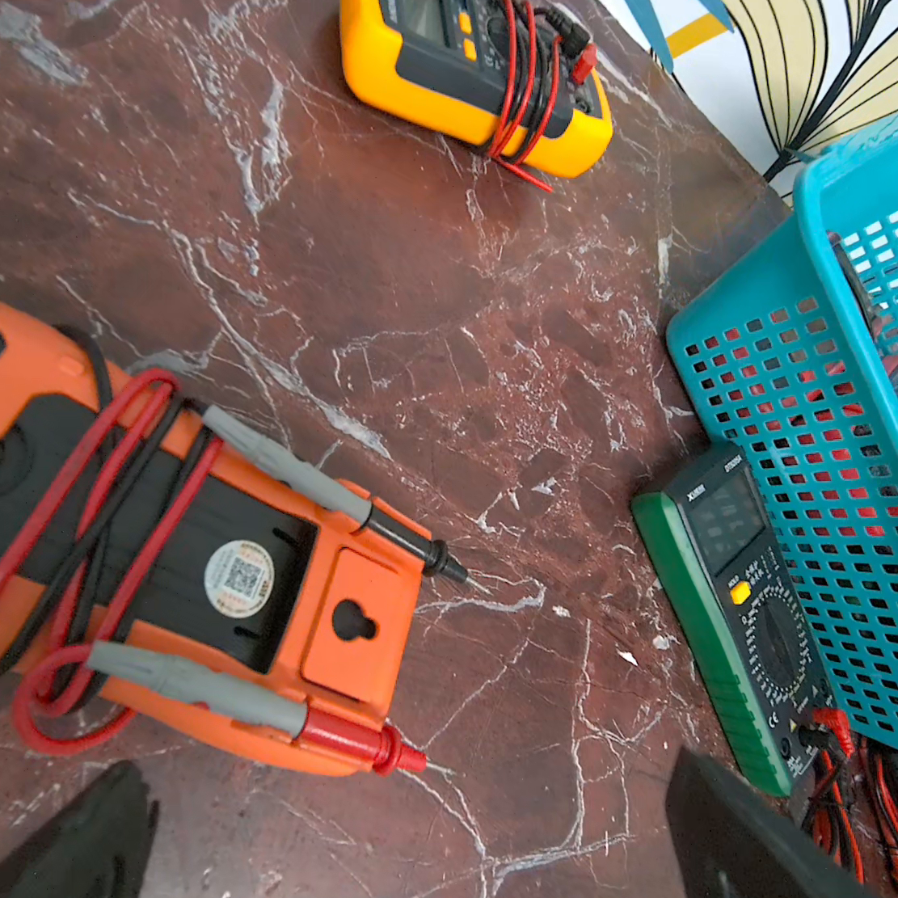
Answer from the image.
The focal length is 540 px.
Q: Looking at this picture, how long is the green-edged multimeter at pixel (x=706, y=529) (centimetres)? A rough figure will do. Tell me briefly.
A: Taking its longest dimension, the green-edged multimeter at pixel (x=706, y=529) measures about 17 centimetres.
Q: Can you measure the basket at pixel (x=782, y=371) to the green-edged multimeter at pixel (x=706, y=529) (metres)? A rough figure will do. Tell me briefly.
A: Straight-line distance, the basket at pixel (x=782, y=371) to the green-edged multimeter at pixel (x=706, y=529): 0.09 metres.
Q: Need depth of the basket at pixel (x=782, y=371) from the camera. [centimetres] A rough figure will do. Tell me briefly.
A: In camera coordinates, the basket at pixel (x=782, y=371) has a depth of 29 centimetres.
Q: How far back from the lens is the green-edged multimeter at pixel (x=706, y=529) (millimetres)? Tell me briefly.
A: The green-edged multimeter at pixel (x=706, y=529) lies at roughly 292 millimetres from the camera.
